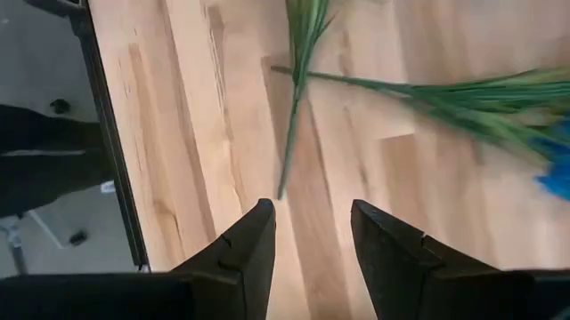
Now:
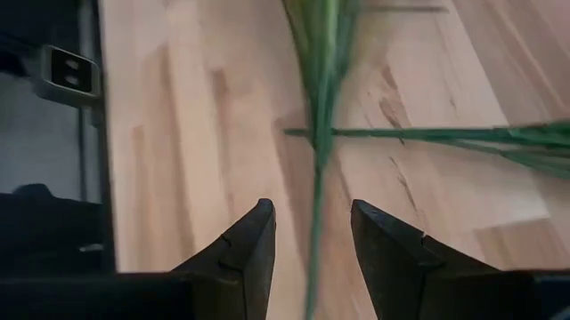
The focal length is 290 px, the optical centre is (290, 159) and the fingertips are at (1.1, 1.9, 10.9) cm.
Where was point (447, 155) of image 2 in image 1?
[373, 96]
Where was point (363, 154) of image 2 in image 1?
[325, 91]
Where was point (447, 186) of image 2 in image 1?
[370, 115]
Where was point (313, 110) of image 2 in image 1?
[297, 57]
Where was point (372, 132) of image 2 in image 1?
[332, 77]
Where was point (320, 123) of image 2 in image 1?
[301, 67]
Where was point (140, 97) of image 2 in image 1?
[132, 16]
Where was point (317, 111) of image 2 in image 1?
[300, 60]
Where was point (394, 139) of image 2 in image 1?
[345, 83]
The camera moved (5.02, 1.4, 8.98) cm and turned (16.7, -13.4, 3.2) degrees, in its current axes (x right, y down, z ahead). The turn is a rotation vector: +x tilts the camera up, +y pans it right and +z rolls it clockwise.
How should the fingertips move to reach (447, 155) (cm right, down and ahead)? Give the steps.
Same point in image 1: (373, 96)
Lens distortion: small
With the camera's turn undone = (373, 96) rotated by (-16.7, 13.4, -3.2) degrees = (449, 173)
Disparity in y = 173 - 155 = 18 px
Pixels from centre = 173 - 159 = 14 px
Depth = (focal length * move down - pixels from centre * move ahead) / disparity = (290 * 1.4 - 14 * 8.98) / 18 = (406 - 125.72) / 18 = 280.28 / 18 = 15.6 cm
Right of the camera = (x - centre x) * depth / focal length = (447 - 290) * 15.6 / 290 = 8.4 cm
Down from the camera = (y - centre y) * depth / focal length = (155 - 159) * 15.6 / 290 = -0.2 cm
From the fingertips = (right, down, depth) - fingertips = (8.4, -0.2, 15.6) - (1.1, 1.9, 10.9) = (7.3, -2.1, 4.7) cm
If I closed now, would that point be between the fingertips? no
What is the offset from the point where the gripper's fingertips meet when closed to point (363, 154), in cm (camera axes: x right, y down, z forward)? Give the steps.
Same point in image 1: (325, 91)
Lens distortion: small
With the camera's turn undone = (325, 91) rotated by (-16.7, 13.4, -3.2) degrees = (394, 172)
Disparity in x = 394 - 363 = 31 px
Pixels from centre = 394 - 290 = 104 px
Depth = (focal length * move right - pixels from centre * move ahead) / disparity = (290 * 5.02 - 104 * 8.98) / 31 = (1455.8 - 933.92) / 31 = 521.88 / 31 = 16.8 cm
Right of the camera = (x - centre x) * depth / focal length = (363 - 290) * 16.8 / 290 = 4.2 cm
Down from the camera = (y - centre y) * depth / focal length = (154 - 159) * 16.8 / 290 = -0.3 cm
From the fingertips = (right, down, depth) - fingertips = (4.2, -0.3, 16.8) - (1.1, 1.9, 10.9) = (3.1, -2.2, 5.9) cm
If I closed now, would that point be between the fingertips? no
